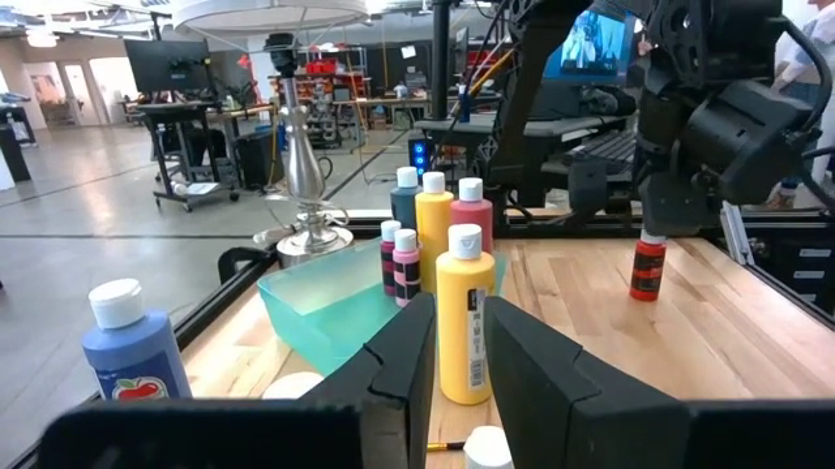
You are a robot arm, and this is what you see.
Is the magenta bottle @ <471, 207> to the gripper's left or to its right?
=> Right.
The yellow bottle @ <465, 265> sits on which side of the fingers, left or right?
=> Right.
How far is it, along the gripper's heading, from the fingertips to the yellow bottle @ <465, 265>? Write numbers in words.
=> Twenty-two centimetres.
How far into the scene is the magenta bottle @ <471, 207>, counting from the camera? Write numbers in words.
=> Forty-seven centimetres.
